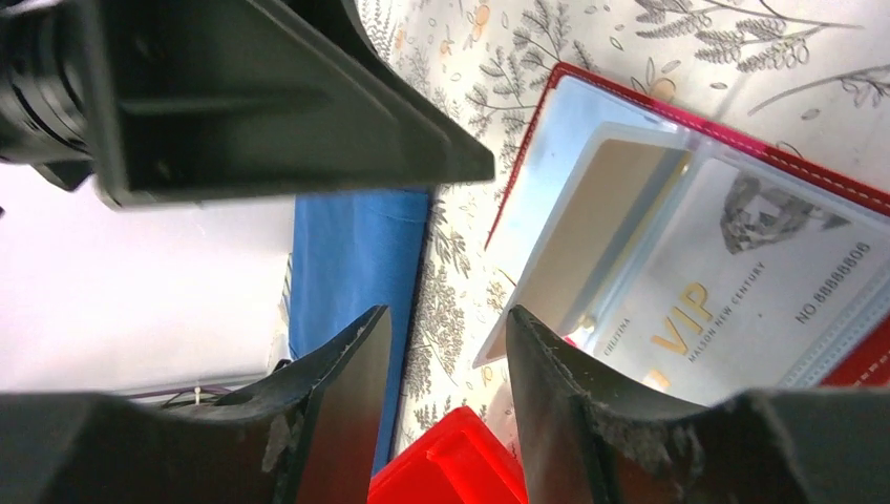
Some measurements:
[request] How far off is the card holder near (687, 247) from the hand's fingertips, in inches? Leave out the unit.
[reply] 3.2
